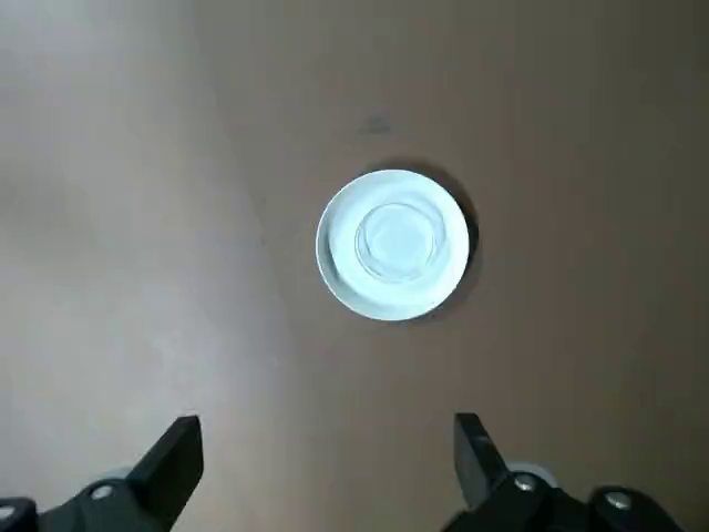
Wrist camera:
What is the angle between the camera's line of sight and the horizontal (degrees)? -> 78
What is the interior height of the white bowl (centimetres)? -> 1.3
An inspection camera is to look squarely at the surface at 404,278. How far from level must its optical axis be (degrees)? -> 88
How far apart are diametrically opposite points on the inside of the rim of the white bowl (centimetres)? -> 17.4
